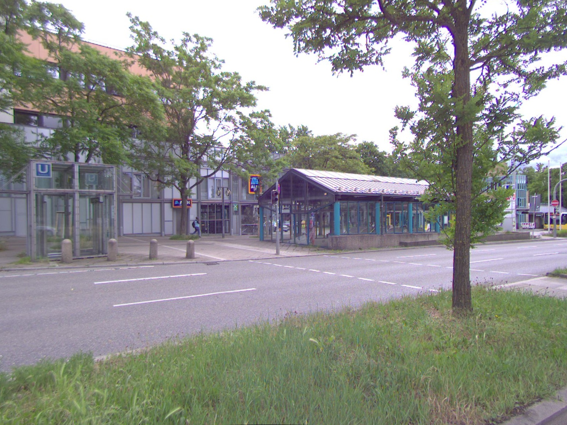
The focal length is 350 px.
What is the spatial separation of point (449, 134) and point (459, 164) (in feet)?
2.20

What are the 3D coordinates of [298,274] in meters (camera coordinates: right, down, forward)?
(0.42, 1.65, 9.71)

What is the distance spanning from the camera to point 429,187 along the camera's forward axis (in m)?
4.88

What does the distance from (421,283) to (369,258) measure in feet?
19.1

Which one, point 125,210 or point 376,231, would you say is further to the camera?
point 125,210

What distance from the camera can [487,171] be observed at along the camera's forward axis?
4586 millimetres

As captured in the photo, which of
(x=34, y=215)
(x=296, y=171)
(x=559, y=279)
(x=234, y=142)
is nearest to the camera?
(x=559, y=279)

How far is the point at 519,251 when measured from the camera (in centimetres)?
1619

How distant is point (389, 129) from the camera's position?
522cm

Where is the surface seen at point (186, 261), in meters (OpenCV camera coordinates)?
(-3.67, 1.78, 13.01)

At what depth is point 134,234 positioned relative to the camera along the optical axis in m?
25.9

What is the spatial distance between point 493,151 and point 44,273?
11.3 metres

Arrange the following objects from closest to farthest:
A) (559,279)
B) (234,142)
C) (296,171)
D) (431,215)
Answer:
(431,215), (559,279), (296,171), (234,142)

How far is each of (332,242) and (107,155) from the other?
1163cm

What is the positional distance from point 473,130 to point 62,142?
1616 cm

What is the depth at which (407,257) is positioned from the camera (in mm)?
14070

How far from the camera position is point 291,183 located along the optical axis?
78.7 feet

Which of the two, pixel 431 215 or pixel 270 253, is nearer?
pixel 431 215

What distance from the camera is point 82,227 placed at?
24.8 metres

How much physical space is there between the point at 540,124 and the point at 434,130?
1.24m

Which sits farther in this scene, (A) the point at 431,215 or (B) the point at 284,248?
(B) the point at 284,248

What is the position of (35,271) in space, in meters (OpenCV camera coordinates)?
(-7.54, 1.73, 10.29)

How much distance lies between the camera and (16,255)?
12.9 meters
